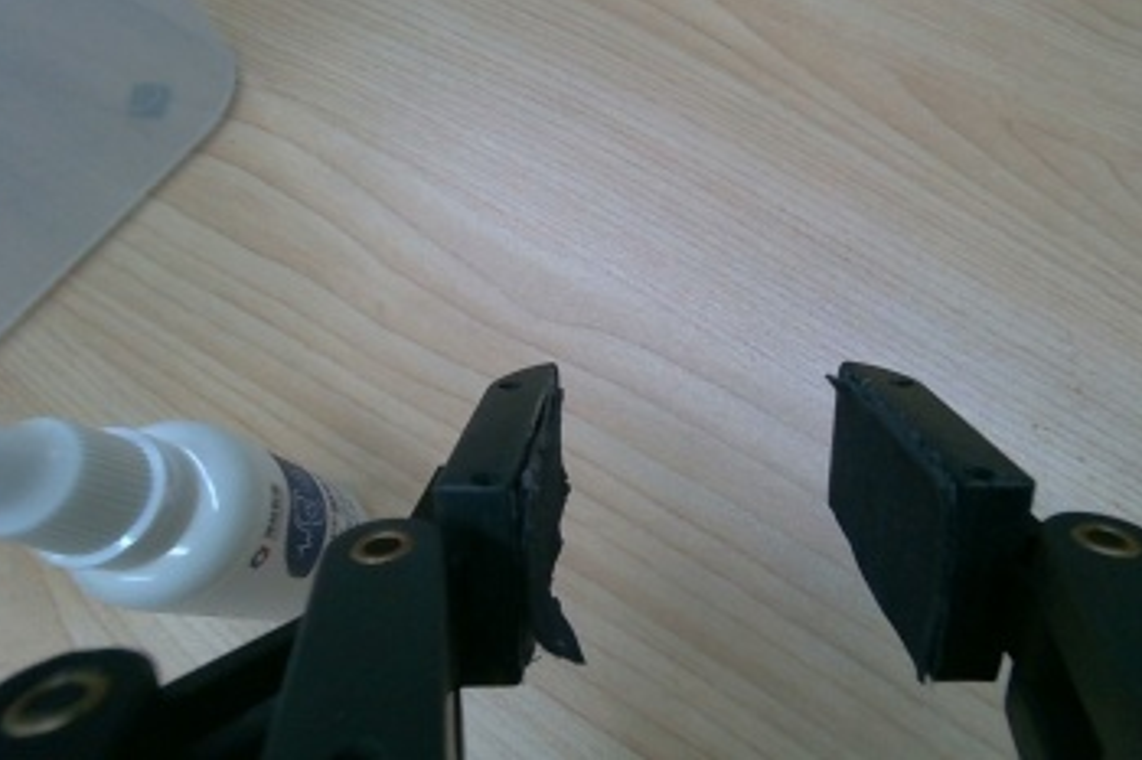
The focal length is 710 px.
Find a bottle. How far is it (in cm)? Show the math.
Position in the image: (194, 516)
Endpoints: (144, 607), (163, 422)
Span in the image = sqrt((163 - 144)^2 + (607 - 422)^2) = 186 px
Real span ≈ 2.8 cm
Depth = focal length * real span / span in the image = 710 * 2.8 / 186 = 10.7 cm
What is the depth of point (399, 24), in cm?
21.5
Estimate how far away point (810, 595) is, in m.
0.148
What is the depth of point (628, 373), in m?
0.168
